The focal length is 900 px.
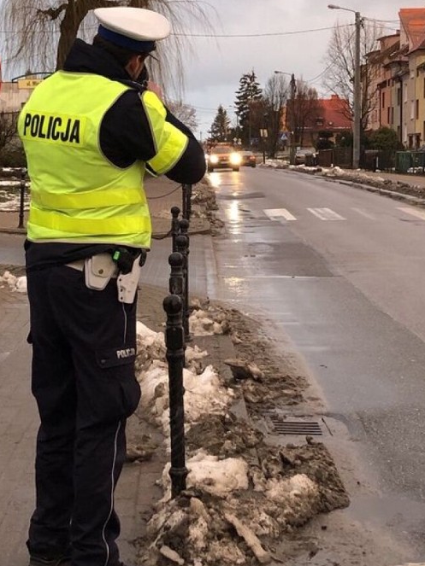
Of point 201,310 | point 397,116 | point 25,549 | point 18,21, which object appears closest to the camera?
point 25,549

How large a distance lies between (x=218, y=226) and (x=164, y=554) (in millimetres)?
15509

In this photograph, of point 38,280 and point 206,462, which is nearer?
point 38,280

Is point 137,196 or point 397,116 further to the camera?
point 397,116

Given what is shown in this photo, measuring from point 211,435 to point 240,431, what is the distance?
0.22m

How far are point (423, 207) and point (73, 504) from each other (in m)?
21.7

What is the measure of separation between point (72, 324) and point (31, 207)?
20.1 inches

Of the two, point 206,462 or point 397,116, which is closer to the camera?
point 206,462

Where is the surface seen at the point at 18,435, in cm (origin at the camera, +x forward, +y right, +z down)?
(508, -107, 84)

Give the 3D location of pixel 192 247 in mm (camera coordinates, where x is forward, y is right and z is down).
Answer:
(15188, -329, -592)

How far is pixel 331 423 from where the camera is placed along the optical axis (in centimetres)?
572

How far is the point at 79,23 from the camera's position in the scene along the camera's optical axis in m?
28.3

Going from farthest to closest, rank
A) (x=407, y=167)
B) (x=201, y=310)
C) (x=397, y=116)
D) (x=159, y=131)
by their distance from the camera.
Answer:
(x=397, y=116), (x=407, y=167), (x=201, y=310), (x=159, y=131)

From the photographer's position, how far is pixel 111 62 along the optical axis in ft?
10.7

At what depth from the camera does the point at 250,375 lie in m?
6.51

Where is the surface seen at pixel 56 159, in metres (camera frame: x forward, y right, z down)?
(3.22, -0.56, -0.44)

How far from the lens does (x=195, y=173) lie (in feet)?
10.8

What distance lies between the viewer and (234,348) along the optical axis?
7.47 m

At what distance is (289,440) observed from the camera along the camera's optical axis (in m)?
5.32

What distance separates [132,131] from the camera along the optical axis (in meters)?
3.11

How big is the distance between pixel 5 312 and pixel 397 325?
146 inches

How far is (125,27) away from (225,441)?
226cm

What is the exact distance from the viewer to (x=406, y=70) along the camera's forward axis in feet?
223
